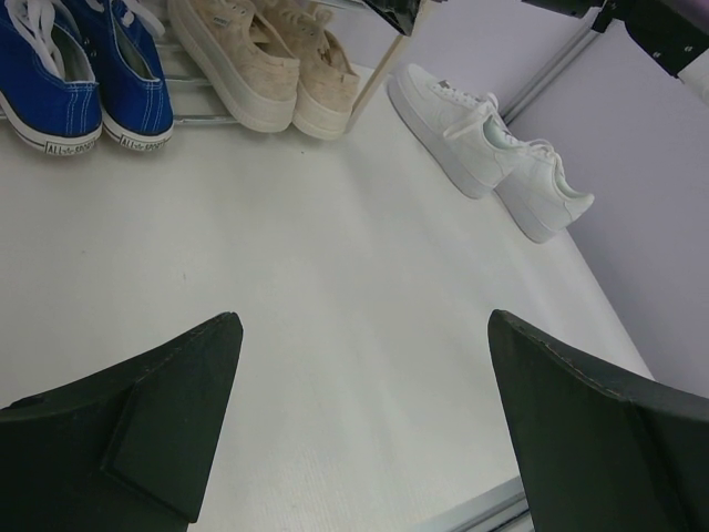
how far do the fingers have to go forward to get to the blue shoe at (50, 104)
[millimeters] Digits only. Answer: 239
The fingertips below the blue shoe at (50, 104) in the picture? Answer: yes
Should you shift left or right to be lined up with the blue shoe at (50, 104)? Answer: left
